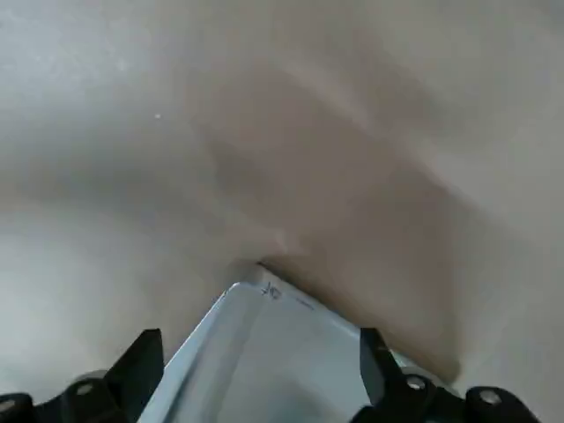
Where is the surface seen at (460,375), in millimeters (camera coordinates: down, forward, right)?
(101, 209, 110)

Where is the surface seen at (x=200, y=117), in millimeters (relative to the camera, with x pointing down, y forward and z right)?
(-45, 160, -39)

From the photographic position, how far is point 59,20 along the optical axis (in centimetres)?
15.1

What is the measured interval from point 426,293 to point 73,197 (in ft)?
0.688

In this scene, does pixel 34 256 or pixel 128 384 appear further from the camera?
pixel 34 256

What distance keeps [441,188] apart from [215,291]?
14.4cm

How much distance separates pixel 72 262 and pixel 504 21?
268mm

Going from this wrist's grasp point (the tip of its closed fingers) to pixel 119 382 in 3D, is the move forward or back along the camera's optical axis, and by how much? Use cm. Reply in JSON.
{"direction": "back", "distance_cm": 5.0}

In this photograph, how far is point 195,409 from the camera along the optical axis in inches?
4.98

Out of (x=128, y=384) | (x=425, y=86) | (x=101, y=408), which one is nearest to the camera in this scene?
(x=101, y=408)

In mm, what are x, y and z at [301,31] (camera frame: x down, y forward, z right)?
(-71, 133, 7)

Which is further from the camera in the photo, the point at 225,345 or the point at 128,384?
the point at 225,345

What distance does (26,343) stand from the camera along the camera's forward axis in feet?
0.980

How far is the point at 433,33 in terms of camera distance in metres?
0.125

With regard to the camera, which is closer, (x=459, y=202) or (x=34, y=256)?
(x=459, y=202)

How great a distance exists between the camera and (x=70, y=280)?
0.796 feet

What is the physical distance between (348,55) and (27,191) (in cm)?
20.3

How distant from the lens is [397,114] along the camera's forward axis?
5.57 inches

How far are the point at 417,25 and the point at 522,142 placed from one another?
0.063m

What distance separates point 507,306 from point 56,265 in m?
0.283

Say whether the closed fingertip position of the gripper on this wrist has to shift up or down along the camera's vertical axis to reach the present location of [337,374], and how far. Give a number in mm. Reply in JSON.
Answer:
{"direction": "down", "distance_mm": 20}

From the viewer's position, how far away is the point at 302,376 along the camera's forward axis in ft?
0.487

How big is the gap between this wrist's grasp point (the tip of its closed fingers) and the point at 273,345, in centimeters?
0.7

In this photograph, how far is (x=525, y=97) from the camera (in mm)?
129

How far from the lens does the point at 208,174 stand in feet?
0.573

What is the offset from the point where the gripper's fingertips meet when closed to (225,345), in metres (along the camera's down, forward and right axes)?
(0.003, -0.009, -0.016)

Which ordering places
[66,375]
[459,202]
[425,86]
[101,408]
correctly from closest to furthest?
[101,408]
[425,86]
[459,202]
[66,375]
